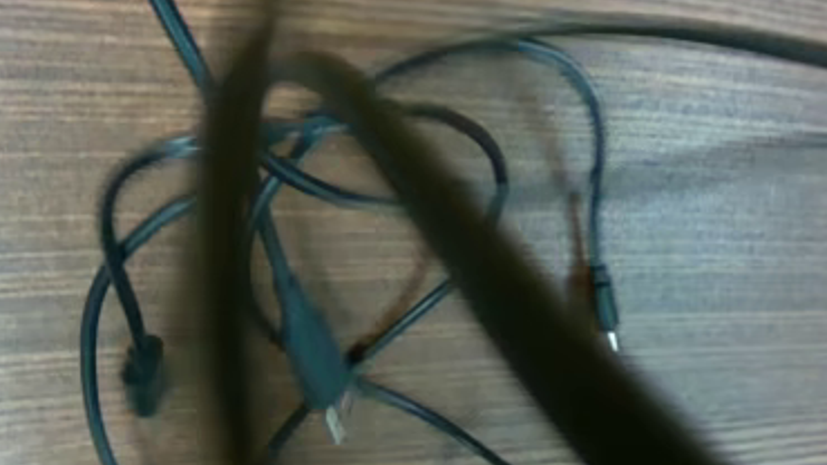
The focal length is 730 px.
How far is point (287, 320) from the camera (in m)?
0.201
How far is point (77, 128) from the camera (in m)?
0.170
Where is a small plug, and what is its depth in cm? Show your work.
Pixel: (144, 369)
Opposite edges: (139, 341), (150, 414)
Size in the image = sqrt((150 - 139)^2 + (414 - 341)^2) = 74 px
Real size: about 2.1 cm
Distance = focal length * real size / size in the image = 730 * 2.1 / 74 = 20.7 cm
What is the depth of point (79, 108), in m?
0.169
